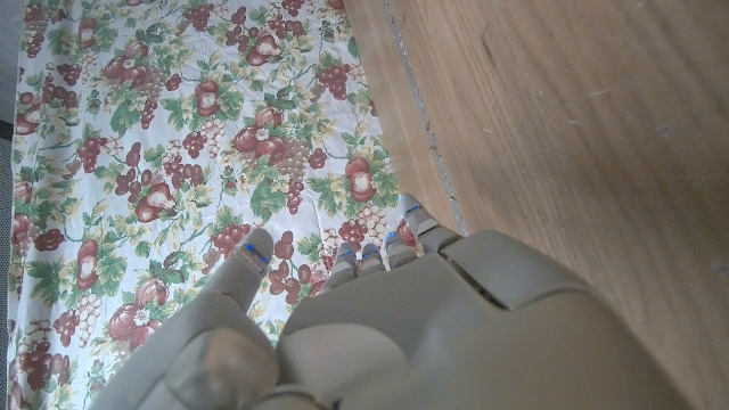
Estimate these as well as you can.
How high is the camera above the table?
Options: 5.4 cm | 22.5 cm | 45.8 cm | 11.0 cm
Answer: 11.0 cm
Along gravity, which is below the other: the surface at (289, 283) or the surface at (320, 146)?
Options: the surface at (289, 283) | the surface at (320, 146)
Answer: the surface at (320, 146)
